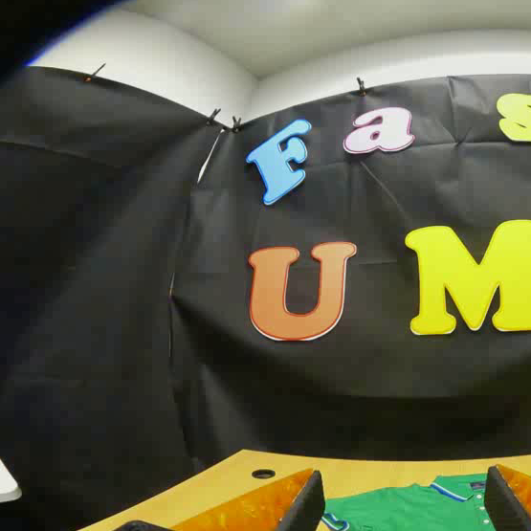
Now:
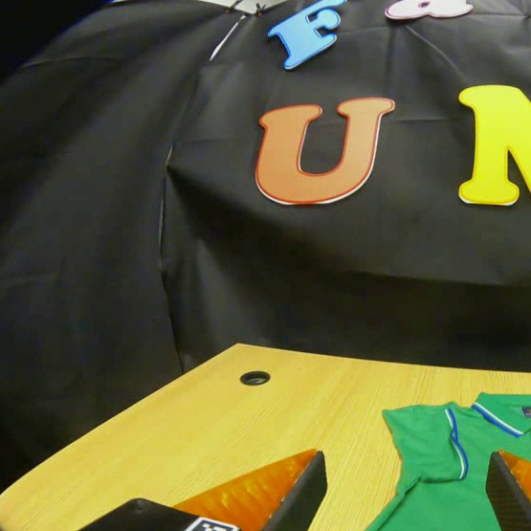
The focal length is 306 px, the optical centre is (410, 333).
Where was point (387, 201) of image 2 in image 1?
[355, 335]
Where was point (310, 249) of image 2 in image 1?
[300, 376]
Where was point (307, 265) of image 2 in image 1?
[299, 388]
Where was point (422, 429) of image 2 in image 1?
[391, 503]
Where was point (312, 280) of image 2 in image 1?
[303, 399]
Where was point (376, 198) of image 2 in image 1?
[347, 333]
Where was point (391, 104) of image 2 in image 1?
[353, 248]
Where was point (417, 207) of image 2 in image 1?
[379, 339]
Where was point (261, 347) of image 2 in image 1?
[263, 452]
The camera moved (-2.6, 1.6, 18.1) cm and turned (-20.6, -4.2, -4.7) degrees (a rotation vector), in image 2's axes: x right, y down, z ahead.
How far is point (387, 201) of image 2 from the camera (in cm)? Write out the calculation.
Match in image 1: (355, 335)
Lens distortion: too large to triangulate
Depth by eye ≈ 46.1 cm
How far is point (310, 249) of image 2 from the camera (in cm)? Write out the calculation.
Match in image 1: (300, 376)
Lens distortion: too large to triangulate
Depth by eye ≈ 50.6 cm
